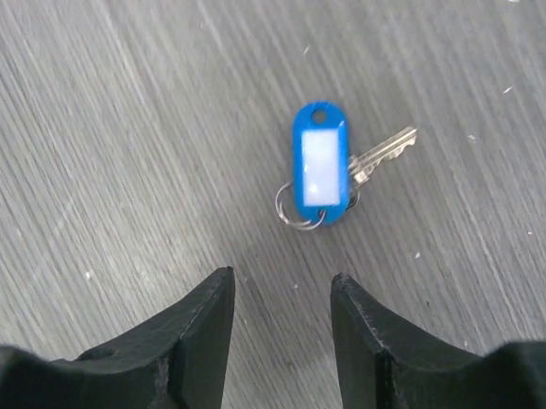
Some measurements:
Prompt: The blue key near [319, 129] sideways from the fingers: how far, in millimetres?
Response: Estimate: 15 millimetres to the right.

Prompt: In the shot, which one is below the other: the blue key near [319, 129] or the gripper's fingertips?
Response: In the shot, the gripper's fingertips are below the blue key near [319, 129].

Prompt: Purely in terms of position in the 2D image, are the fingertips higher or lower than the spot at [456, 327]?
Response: In the 2D image, the fingertips appear higher than the spot at [456, 327].

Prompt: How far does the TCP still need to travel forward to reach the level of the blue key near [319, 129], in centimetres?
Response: The blue key near [319, 129] is 4.9 centimetres ahead.

